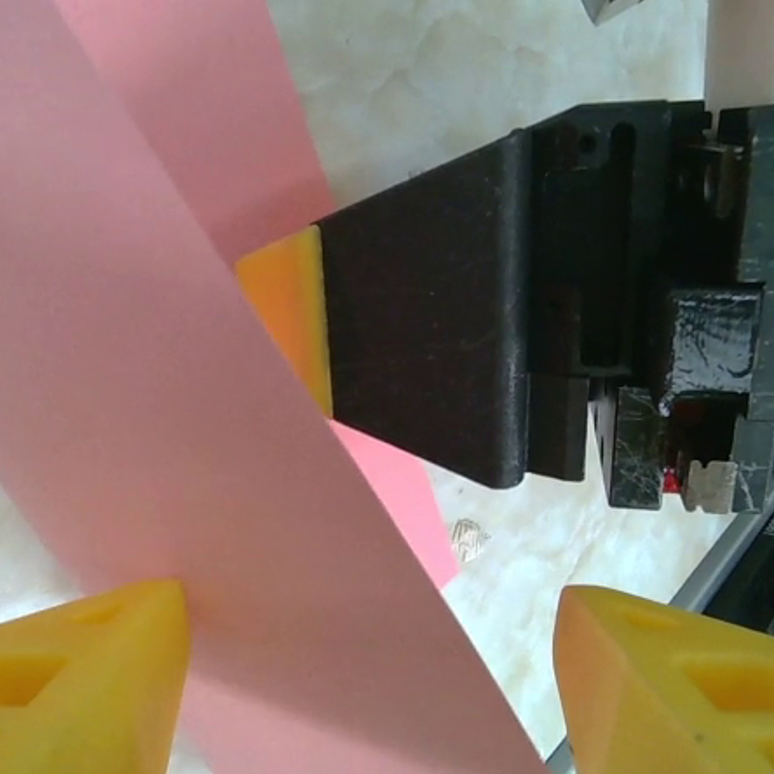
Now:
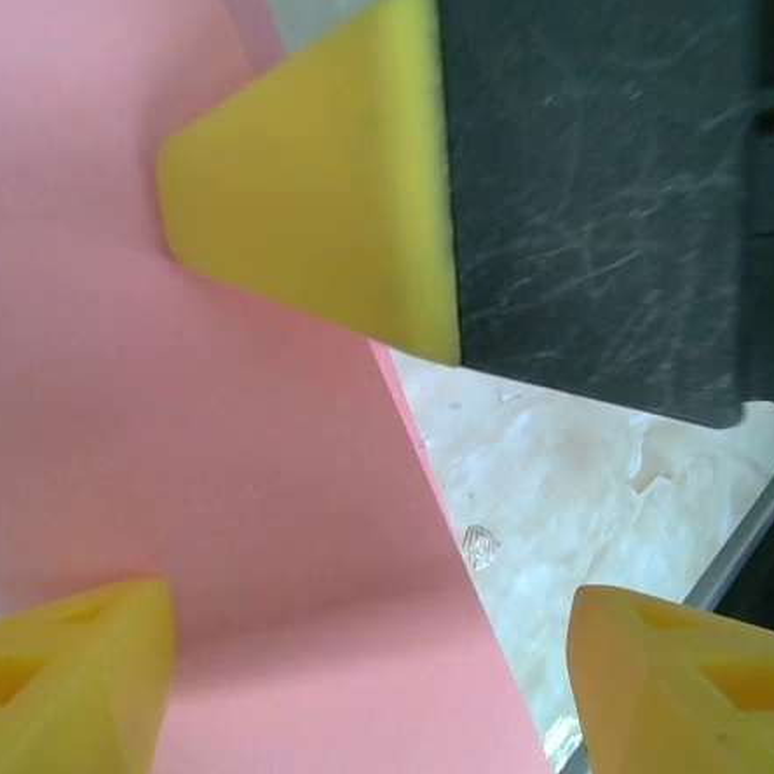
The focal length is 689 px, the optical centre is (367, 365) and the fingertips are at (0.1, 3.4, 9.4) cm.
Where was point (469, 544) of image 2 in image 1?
[459, 537]
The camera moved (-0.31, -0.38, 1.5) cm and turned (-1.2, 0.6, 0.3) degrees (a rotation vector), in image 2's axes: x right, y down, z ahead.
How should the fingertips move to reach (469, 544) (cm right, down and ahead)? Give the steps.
In image 1: (459, 537)
Lens distortion: small
With the camera's turn undone = (459, 537) rotated by (1.2, -0.6, -0.3) degrees = (452, 521)
Disparity in y = 521 - 544 = -23 px
Pixels from centre = 521 - 365 = 156 px
Depth = (focal length · move down - pixels from centre · move ahead) / disparity = (689 · (-0.38) - 156 · 1.5) / (-23) = (-261.82 - 234) / (-23) = -495.82 / (-23) = 21.6 cm
Right of the camera = (x - centre x) · depth / focal length = (469 - 367) · 21.6 / 689 = 3.2 cm
Down from the camera = (y - centre y) · depth / focal length = (544 - 365) · 21.6 / 689 = 5.6 cm
Offset = (right, down, depth) - fingertips = (3.2, 5.6, 21.6) - (0.1, 3.4, 9.4) = (3.1, 2.2, 12.2) cm
Between the fingers? no
